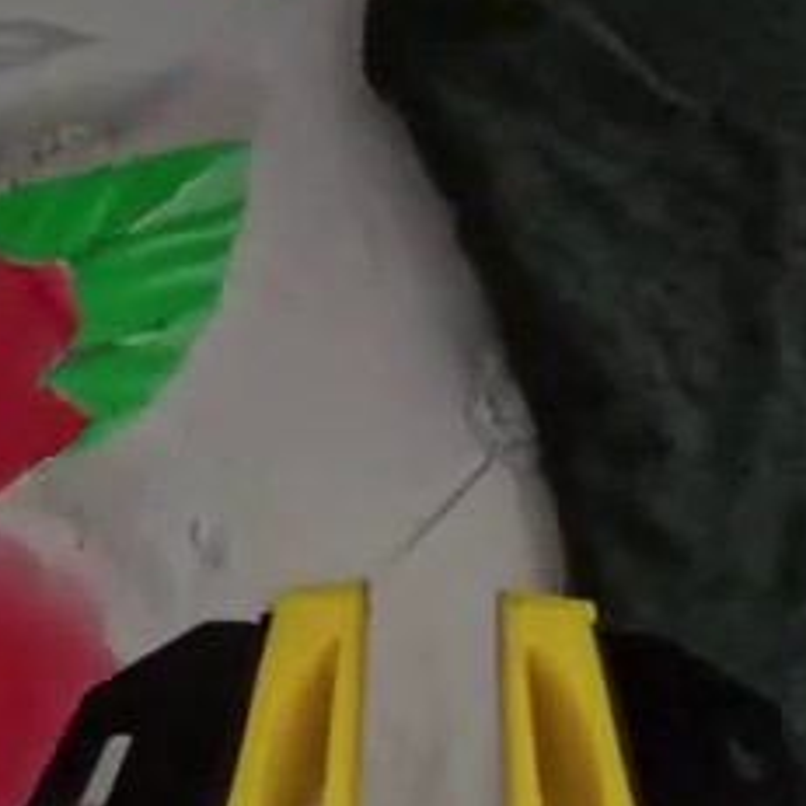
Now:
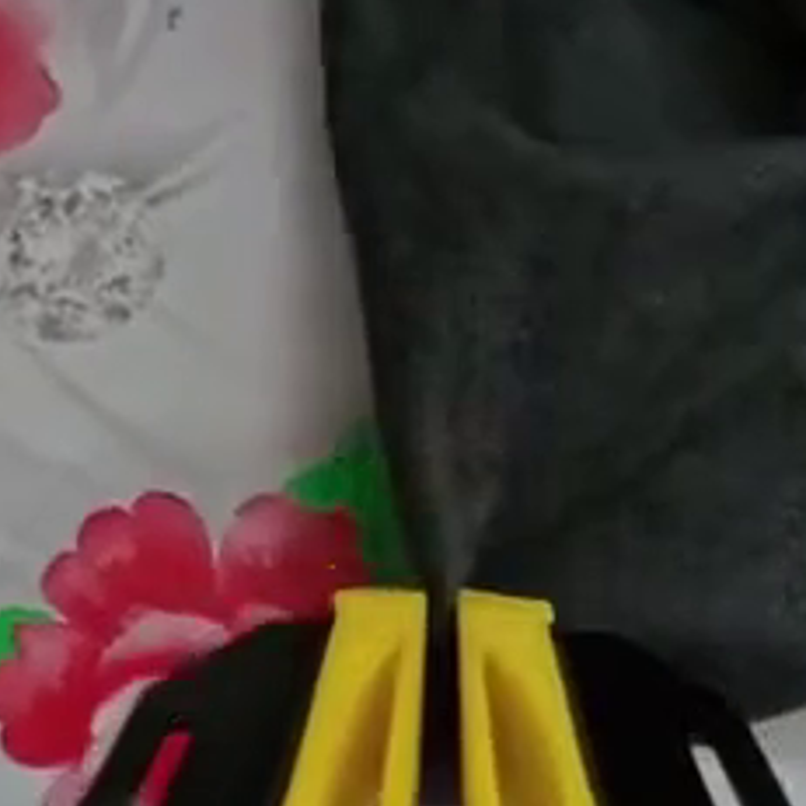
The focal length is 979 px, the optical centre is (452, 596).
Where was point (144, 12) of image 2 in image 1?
[189, 560]
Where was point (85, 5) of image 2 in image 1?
[131, 568]
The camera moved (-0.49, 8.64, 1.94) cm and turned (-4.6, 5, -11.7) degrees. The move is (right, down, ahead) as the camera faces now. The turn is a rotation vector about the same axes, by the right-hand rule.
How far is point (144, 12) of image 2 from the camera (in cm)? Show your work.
Match in image 1: (189, 560)
Lens distortion: too large to triangulate
Depth ≈ 18.0 cm
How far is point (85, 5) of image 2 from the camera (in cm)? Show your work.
Match in image 1: (131, 568)
Lens distortion: too large to triangulate
Depth ≈ 17.5 cm
